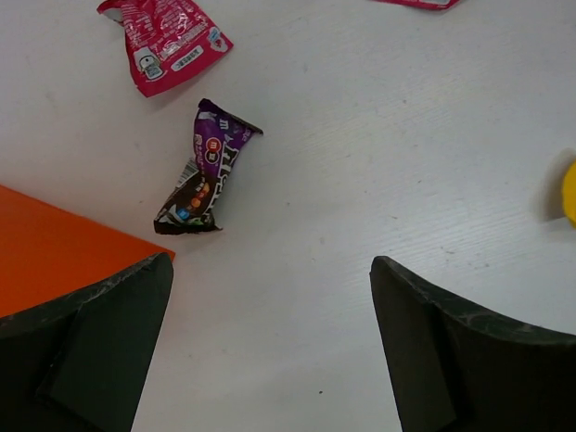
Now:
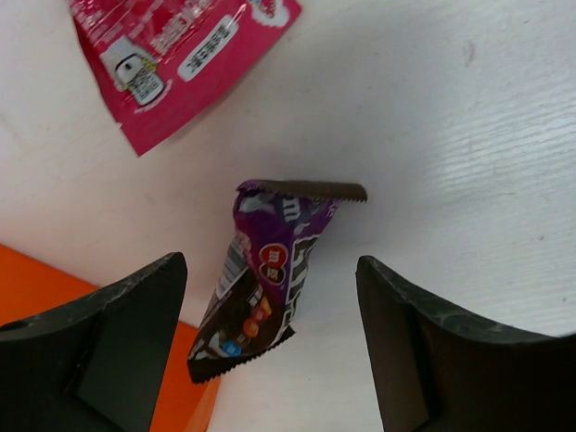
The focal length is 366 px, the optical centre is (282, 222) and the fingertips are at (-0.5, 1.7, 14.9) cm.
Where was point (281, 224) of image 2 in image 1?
[218, 130]
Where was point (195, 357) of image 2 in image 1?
[159, 219]
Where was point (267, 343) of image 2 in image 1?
[204, 210]
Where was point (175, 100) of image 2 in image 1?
[168, 79]
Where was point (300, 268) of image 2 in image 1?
[226, 161]
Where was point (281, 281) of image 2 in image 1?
[216, 161]
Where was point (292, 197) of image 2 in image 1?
[225, 120]
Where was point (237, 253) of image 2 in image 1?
[191, 167]
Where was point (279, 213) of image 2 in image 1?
[217, 124]
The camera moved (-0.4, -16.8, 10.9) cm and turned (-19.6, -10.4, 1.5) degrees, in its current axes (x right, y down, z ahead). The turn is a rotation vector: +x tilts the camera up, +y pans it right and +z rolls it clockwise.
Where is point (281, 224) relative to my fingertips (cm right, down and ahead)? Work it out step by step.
Same point in image 1: (218, 130)
Lens distortion: small
Without the rotation = (218, 130) rotated by (19.6, 10.4, -1.5) degrees = (276, -18)
Disparity in y = -18 - 224 = -242 px
Pixels from centre = -18 - 222 = -240 px
Depth = (focal length * move down - pixels from centre * move ahead) / disparity = (366 * (-16.8) - (-240) * 10.9) / (-242) = (-6148.8 - (-2616)) / (-242) = -3532.8 / (-242) = 14.6 cm
Right of the camera = (x - centre x) * depth / focal length = (281 - 282) * 14.6 / 366 = 0.0 cm
Down from the camera = (y - centre y) * depth / focal length = (224 - 222) * 14.6 / 366 = 0.1 cm
Offset = (right, down, depth) - fingertips = (0.0, 0.1, 14.6) - (-0.5, 1.7, 14.9) = (0.5, -1.6, -0.3) cm
If I closed now, would that point be between the fingertips? maybe
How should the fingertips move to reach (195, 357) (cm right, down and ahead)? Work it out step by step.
Same point in image 1: (159, 219)
Lens distortion: small
Without the rotation = (159, 219) rotated by (19.6, 10.4, -1.5) degrees = (223, 94)
Disparity in y = 94 - 357 = -263 px
Pixels from centre = 94 - 222 = -128 px
Depth = (focal length * move down - pixels from centre * move ahead) / disparity = (366 * (-16.8) - (-128) * 10.9) / (-263) = (-6148.8 - (-1395.2)) / (-263) = -4753.6 / (-263) = 18.1 cm
Right of the camera = (x - centre x) * depth / focal length = (195 - 282) * 18.1 / 366 = -4.3 cm
Down from the camera = (y - centre y) * depth / focal length = (357 - 222) * 18.1 / 366 = 6.7 cm
Offset = (right, down, depth) - fingertips = (-4.3, 6.7, 18.1) - (-0.5, 1.7, 14.9) = (-3.8, 5.0, 3.2) cm
If I closed now, would that point be between the fingertips? no
